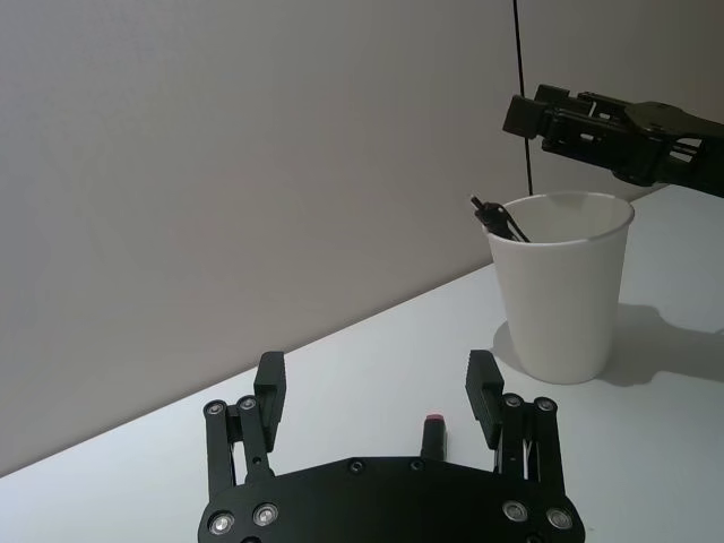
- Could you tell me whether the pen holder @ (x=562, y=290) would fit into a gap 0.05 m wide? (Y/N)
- N
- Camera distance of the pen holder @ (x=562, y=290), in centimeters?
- The pen holder @ (x=562, y=290) sits about 26.1 cm away.
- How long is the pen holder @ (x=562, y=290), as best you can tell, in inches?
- 5.2 in, roughly.
